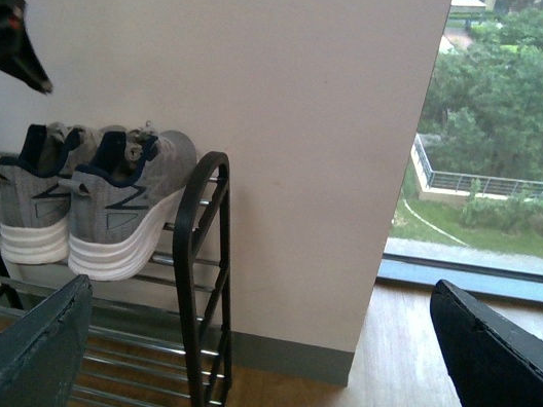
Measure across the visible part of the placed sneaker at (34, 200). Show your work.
True size ≈ 15.7 cm
Edges: (16, 262), (57, 124)
Apparent size = sqrt((57 - 16)^2 + (262 - 124)^2) = 144 px
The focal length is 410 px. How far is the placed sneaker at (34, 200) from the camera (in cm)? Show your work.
Distance from the camera = focal length * true size / apparent size = 410 * 15.7 / 144 = 44.7 cm
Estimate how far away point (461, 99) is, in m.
0.89
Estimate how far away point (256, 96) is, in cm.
51.9
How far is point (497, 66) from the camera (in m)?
0.83
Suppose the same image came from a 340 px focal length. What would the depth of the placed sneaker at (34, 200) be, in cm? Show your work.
Distance from the camera = focal length * true size / apparent size = 340 * 15.7 / 144 = 37.1 cm
